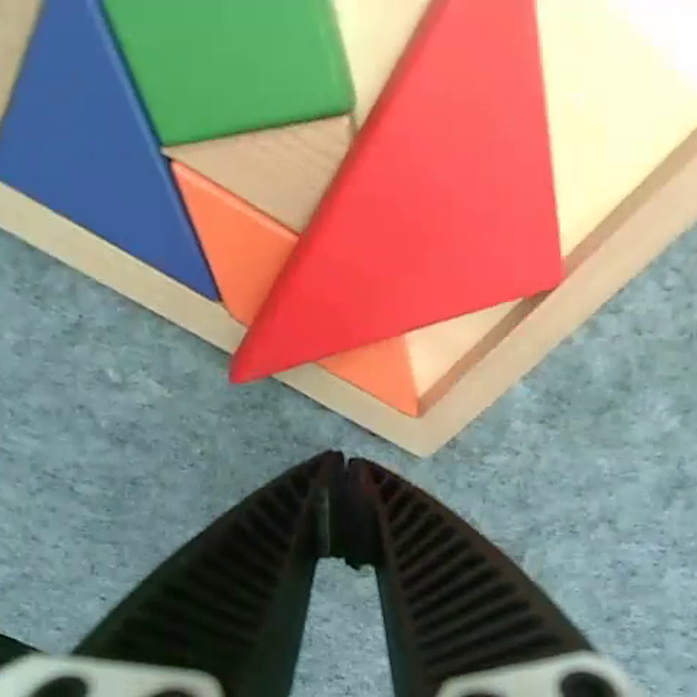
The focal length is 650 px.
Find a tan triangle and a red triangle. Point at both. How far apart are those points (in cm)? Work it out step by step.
Tan triangle: pixel (282, 167), depth ~ 11.9 cm
Red triangle: pixel (434, 228), depth ~ 11.9 cm
Offset across the image ~ 3.0 cm
Depth offset = 11.9 - 11.9 = 0.0 cm
Total distance = sqrt(offset across the image**2 + depth offset**2) = sqrt(3.0**2 + 0.0**2) = 3.0 cm
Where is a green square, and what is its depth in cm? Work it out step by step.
Position in the image: (221, 68)
Opposite edges: (132, 74), (339, 35)
Size in pixels = sqrt((339 - 132)**2 + (74 - 35)**2) = 211 px
True size ~ 3.5 cm
Depth = focal length * true size / size in pixels = 650 * 3.5 / 211 = 10.8 cm
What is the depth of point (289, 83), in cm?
10.8
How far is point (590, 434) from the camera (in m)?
0.16
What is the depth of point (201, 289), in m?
0.14
